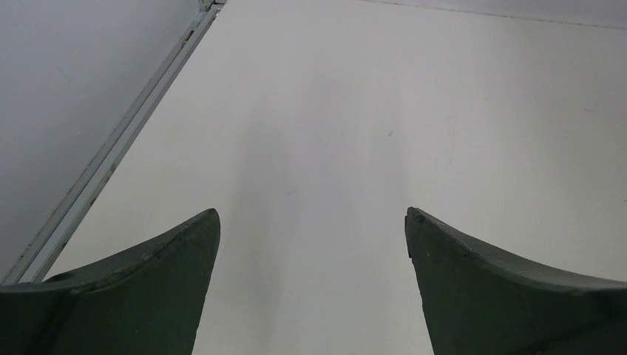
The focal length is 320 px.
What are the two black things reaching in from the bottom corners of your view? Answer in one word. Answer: Fingers
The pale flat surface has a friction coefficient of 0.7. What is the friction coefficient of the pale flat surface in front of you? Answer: The pale flat surface has a friction coefficient of 0.7.
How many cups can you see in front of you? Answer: There are no cups in view.
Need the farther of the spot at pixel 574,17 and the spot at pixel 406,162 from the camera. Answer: The spot at pixel 574,17.
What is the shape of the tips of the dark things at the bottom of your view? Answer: They taper to blunt, rounded tips.
